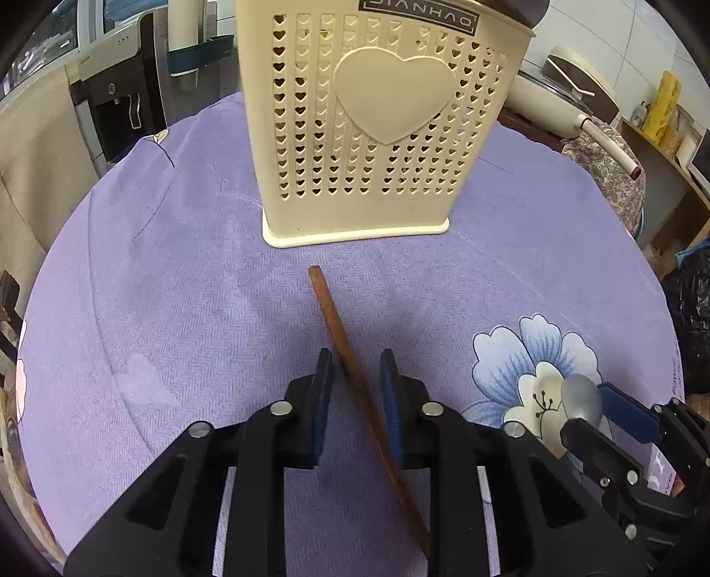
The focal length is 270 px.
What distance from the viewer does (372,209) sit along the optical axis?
161mm

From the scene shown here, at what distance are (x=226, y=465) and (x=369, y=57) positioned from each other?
155 mm

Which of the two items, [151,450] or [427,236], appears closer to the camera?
[151,450]

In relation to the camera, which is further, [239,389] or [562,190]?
[562,190]

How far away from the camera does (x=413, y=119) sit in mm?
111

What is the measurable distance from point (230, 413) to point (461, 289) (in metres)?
0.148

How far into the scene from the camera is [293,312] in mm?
142

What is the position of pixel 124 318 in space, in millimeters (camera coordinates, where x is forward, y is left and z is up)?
(123, 142, -20)

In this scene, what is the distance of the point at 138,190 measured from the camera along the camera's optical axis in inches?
7.41

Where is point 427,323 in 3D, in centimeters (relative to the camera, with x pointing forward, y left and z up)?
(14.6, -4.0, -2.1)

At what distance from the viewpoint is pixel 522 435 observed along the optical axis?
0.061 meters

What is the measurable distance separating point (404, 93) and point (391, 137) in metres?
0.024

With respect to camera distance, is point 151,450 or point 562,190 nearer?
point 151,450

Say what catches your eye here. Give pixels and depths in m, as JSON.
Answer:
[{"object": "wooden chopstick", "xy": [342, 338], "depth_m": 0.135}]

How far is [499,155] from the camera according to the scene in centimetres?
29.3

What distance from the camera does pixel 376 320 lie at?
0.145 m

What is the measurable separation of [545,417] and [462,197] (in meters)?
0.188

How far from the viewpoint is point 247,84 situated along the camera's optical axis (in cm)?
8.3
